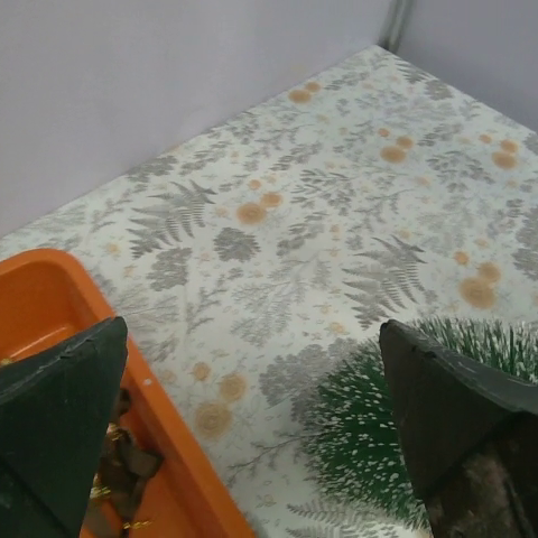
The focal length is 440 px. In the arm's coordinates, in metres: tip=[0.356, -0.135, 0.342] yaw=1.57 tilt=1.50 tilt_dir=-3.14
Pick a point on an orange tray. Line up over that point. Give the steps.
Orange tray: at (14, 307)
Spot straight below the gripper: (244, 495)
Gap right in the image: about -0.240 m
Gap up in the image: about 0.158 m
Image right, in the arm's axes = (cos(yaw), sin(yaw)) = (cos(1.57), sin(1.57)) = (0.001, 1.000)
Image up, in the arm's axes = (-sin(yaw), cos(yaw)) = (-1.000, 0.001)
Move = gap right * image right + gap up * image up = -0.240 * (0.001, 1.000) + 0.158 * (-1.000, 0.001) = (-0.158, -0.240) m
Target = tip + move = (0.356, -0.135) + (-0.158, -0.240) = (0.198, -0.375) m
Distance to move = sqrt((-0.158)^2 + (-0.240)^2) = 0.287 m
Lined up already (within 0.02 m)? 0.287 >= 0.02, so no
